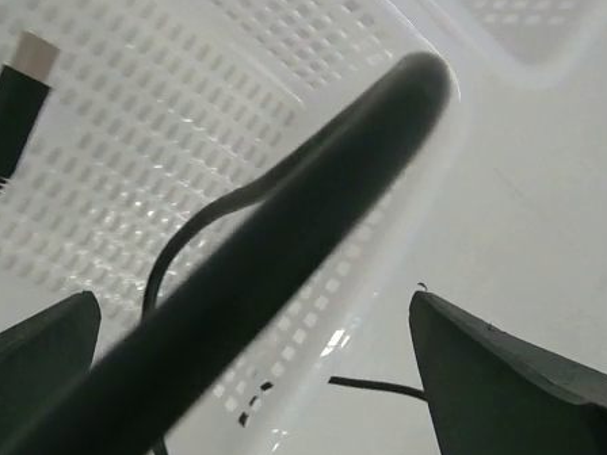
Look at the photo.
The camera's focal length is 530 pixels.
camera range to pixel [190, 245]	32.6 centimetres
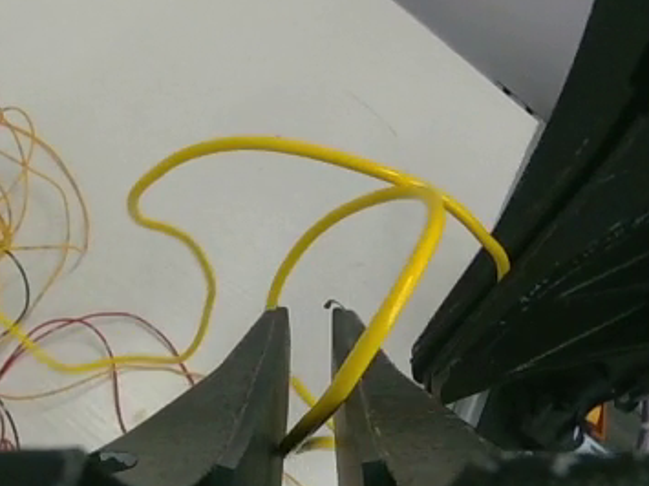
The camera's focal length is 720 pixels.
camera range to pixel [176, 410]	9.2 centimetres
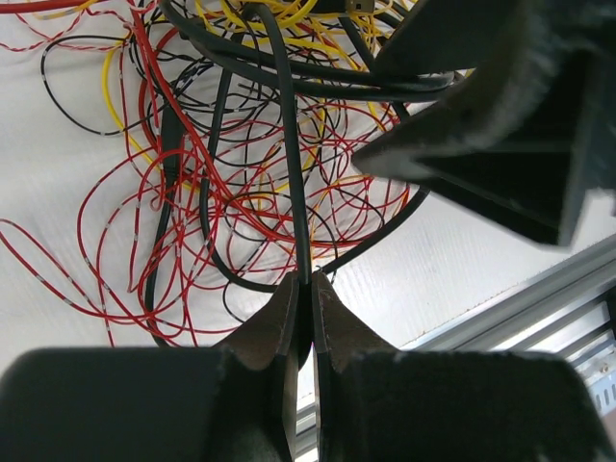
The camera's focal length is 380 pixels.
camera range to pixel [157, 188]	23.6 centimetres
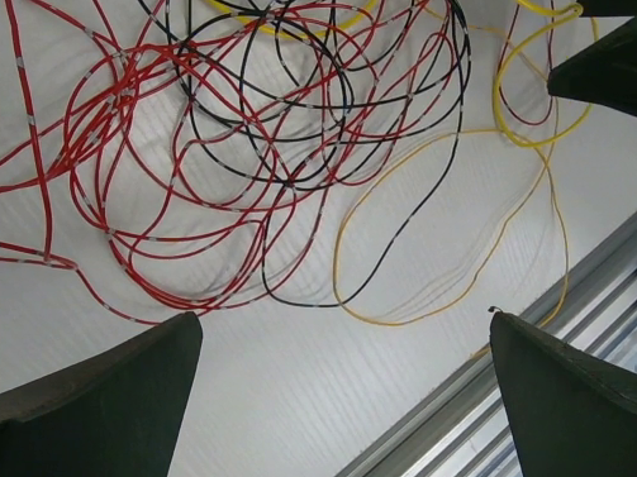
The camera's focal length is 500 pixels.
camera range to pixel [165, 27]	22.2 centimetres
